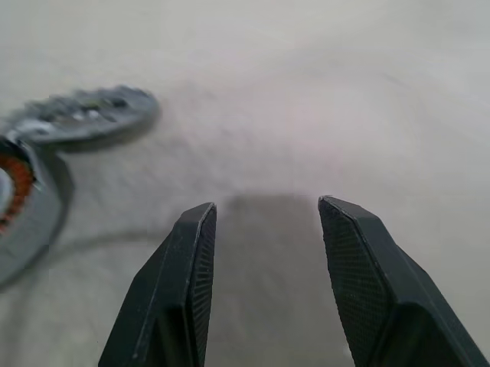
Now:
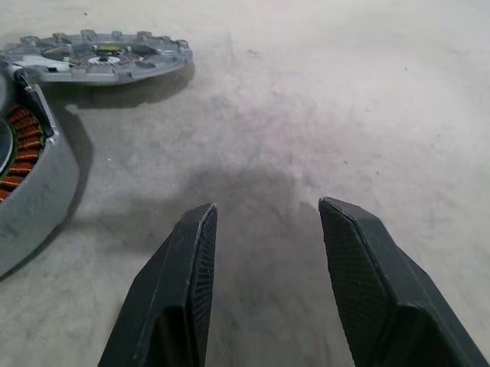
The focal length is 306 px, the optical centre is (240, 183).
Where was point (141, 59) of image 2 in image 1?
[115, 110]
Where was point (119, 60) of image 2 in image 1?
[97, 114]
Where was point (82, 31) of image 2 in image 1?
[72, 91]
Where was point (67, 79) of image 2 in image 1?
[52, 136]
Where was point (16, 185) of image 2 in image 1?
[10, 220]
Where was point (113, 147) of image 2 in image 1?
[91, 184]
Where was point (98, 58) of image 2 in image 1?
[81, 114]
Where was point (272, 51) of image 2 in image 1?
[228, 92]
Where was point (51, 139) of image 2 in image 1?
[35, 185]
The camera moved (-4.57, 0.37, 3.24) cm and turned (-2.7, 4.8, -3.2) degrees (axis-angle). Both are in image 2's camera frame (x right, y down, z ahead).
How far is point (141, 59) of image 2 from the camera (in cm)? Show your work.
Same point in image 1: (115, 110)
Lens distortion: small
Corrected for the turn = (115, 110) rotated by (2.7, -4.8, 3.2) degrees = (87, 83)
Parallax in x = 87 - 141 = -54 px
Pixels from centre = 87 - 240 = -153 px
Depth = (focal length * move right - pixels from centre * move ahead) / parallax = (306 * (-4.57) - (-153) * 3.24) / (-54) = (-1398.42 - (-495.72)) / (-54) = -902.7 / (-54) = 16.7 cm
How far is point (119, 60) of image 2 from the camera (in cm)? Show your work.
Same point in image 1: (97, 114)
Lens distortion: small
Corrected for the turn = (97, 114) rotated by (2.7, -4.8, 3.2) degrees = (67, 86)
Parallax in x = 67 - 119 = -52 px
Pixels from centre = 67 - 240 = -173 px
Depth = (focal length * move right - pixels from centre * move ahead) / parallax = (306 * (-4.57) - (-173) * 3.24) / (-52) = (-1398.42 - (-560.52)) / (-52) = -837.9 / (-52) = 16.1 cm
